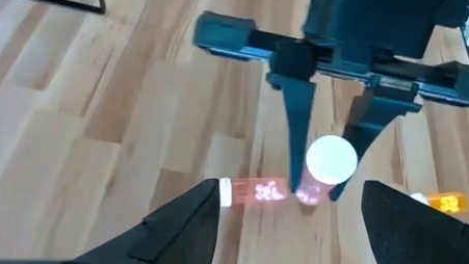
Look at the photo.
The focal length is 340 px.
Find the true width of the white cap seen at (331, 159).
about 2.7 cm
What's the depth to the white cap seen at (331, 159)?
about 18.3 cm
